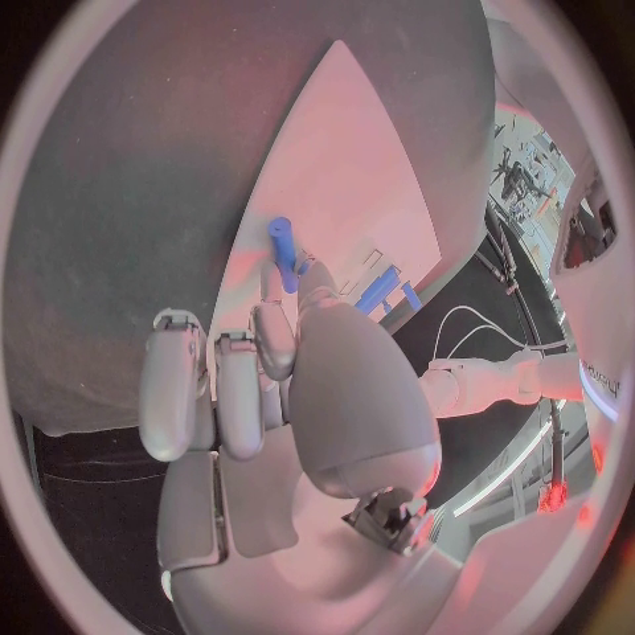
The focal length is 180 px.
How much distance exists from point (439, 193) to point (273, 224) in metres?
0.200

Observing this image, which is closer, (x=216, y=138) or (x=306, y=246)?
(x=216, y=138)

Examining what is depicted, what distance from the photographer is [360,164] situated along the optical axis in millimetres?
100

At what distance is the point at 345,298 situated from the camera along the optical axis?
20.7 cm

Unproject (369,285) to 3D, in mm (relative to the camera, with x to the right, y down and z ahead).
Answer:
(68, -30, 202)

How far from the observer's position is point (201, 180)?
0.232ft

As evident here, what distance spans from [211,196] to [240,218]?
2.2cm

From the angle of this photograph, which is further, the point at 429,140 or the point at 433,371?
the point at 433,371

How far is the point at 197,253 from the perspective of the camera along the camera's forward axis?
9.9 cm

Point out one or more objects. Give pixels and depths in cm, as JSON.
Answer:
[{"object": "small blue peg", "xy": [282, 249], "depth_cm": 11.0}]

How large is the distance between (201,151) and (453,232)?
1.254ft

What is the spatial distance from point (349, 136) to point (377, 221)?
0.076m

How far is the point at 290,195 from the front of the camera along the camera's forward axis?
0.097 metres

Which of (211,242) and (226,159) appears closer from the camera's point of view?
(226,159)

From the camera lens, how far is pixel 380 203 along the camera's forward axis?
0.438ft

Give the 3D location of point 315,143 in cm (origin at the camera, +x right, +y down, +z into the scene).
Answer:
(0.2, -7.6, 8.0)

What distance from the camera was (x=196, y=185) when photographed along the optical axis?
71mm

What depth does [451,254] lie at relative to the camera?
0.358 m
